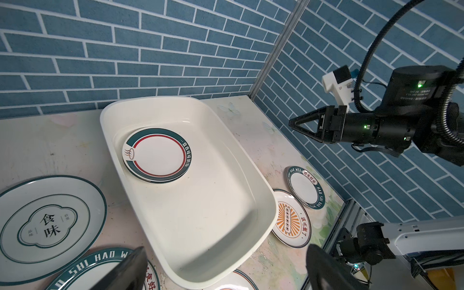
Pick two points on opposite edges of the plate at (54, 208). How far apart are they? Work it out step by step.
Physical size ≈ 17.4 cm
Opposite edges: (53, 176), (53, 272)
Size in the image = 272 − 176 = 96 px
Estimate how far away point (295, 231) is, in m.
0.52
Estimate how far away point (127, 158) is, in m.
0.41
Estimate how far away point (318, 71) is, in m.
0.73
